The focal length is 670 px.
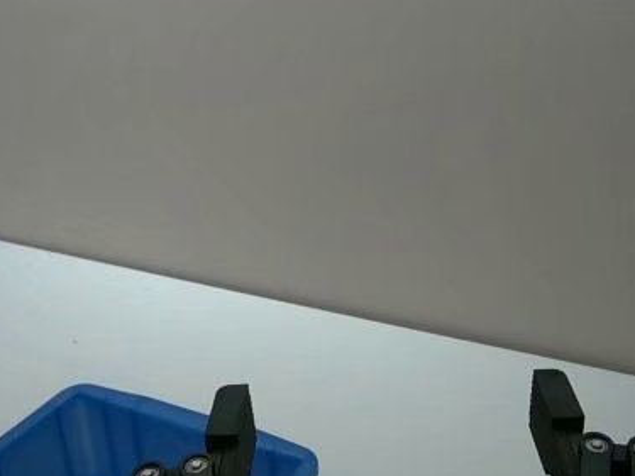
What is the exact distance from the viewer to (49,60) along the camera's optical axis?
27.62 inches

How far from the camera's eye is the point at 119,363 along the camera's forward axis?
59.1cm

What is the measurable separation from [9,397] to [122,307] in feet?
0.48

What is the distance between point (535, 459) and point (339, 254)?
10.38 inches

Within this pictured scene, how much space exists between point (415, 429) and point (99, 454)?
223mm

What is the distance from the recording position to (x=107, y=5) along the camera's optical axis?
648mm

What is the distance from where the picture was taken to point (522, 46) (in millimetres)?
500

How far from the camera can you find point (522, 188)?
1.781 feet

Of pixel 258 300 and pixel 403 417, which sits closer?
pixel 403 417

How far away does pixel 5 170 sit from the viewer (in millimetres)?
793

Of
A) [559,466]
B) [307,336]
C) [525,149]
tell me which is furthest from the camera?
[307,336]

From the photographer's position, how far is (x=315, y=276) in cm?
66.5

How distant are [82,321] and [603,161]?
0.49 meters

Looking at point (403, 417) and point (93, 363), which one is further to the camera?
point (93, 363)

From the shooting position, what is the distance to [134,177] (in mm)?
714

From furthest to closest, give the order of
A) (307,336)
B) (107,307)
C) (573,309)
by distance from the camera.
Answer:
1. (107,307)
2. (307,336)
3. (573,309)

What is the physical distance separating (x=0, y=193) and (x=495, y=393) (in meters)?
0.61

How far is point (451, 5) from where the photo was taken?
1.681 feet

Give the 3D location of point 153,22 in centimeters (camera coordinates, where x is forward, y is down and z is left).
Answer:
(63.4, -20.2, 15.3)

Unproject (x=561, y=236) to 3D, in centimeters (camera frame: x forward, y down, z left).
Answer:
(54.4, -0.1, -20.4)

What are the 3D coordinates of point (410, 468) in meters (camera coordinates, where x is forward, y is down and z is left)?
(0.467, 0.162, -0.066)

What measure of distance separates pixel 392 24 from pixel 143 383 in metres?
0.36
